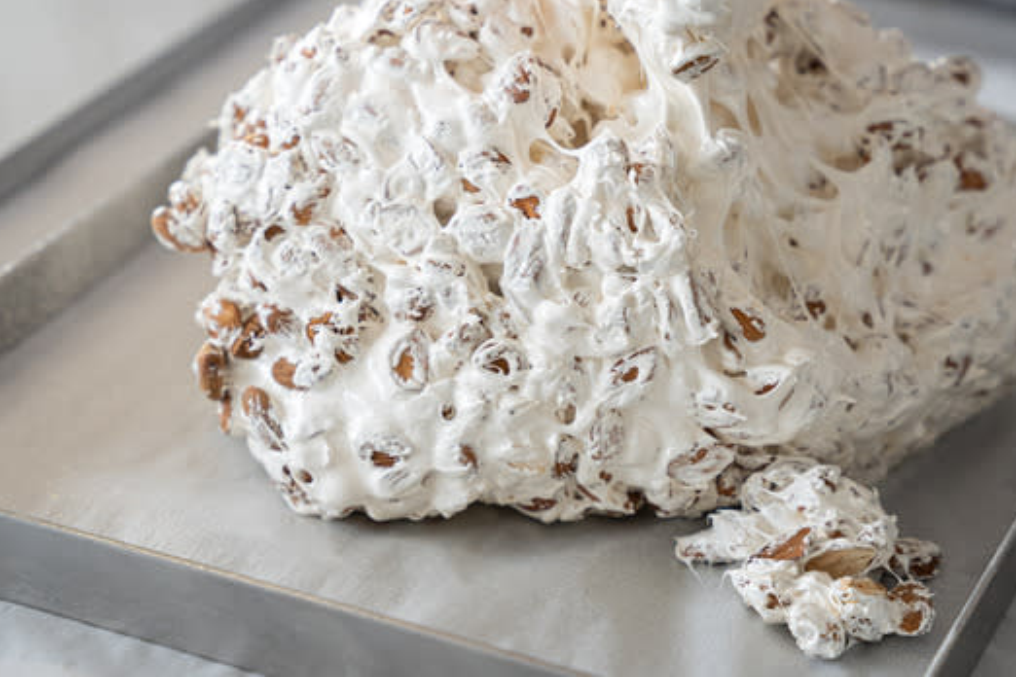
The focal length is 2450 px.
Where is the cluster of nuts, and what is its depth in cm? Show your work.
Location: (820, 559)
Edge pixels: (715, 512), (933, 613)
Size in the image = sqrt((933 - 715)^2 + (613 - 512)^2) = 240 px
Physical size ≈ 8.8 cm
Depth = focal length * physical size / size in the image = 2450 * 8.8 / 240 = 89.8 cm
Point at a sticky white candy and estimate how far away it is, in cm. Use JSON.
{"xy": [606, 240], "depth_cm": 88.8}
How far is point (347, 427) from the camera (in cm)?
91.5
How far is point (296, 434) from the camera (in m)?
0.91
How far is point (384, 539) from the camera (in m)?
0.93
